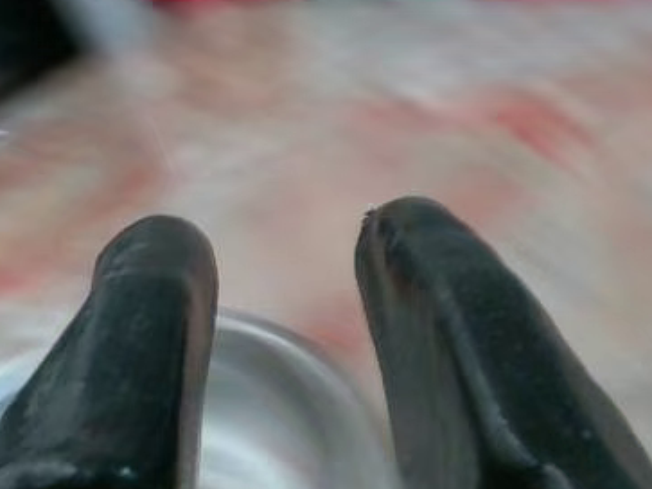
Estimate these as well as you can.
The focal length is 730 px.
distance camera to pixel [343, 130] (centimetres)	45.3
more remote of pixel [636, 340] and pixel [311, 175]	pixel [311, 175]
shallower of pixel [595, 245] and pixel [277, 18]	pixel [595, 245]
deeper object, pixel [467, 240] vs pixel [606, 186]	pixel [606, 186]
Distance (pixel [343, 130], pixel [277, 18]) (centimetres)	47.9
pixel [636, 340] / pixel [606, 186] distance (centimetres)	9.5
